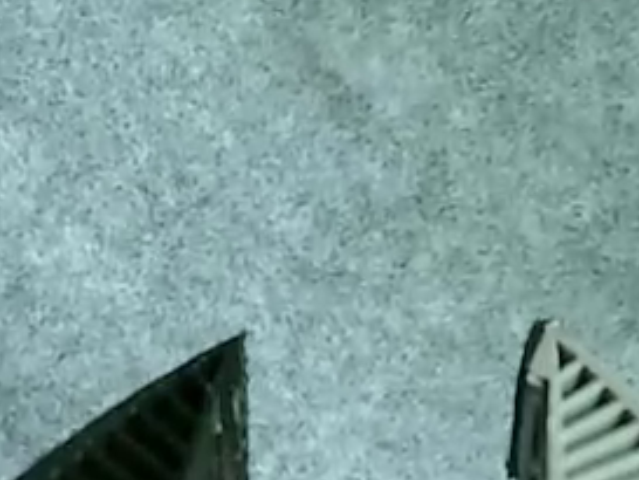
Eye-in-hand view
Depth estimate for the surface at (134, 209), please.
a) 6.6 cm b) 27.5 cm c) 10.6 cm d) 17.1 cm
=> d
What distance separates the surface at (438, 455) from the surface at (115, 207)?
a) 7.1 cm b) 13.6 cm
=> a
From where this photo was taken, how far away is the surface at (115, 207)?
a) 34.8 cm b) 17.0 cm
=> b
Does the surface at (134, 373) sit beyond the 37 cm mark from the camera?
a) Yes b) No
=> b
Tell me the distance from the camera to the surface at (115, 209).
a) 17.0 cm b) 42.5 cm c) 26.9 cm d) 67.2 cm
=> a
distance from camera to the surface at (331, 71)?
a) 17.9 cm b) 9.1 cm
=> a
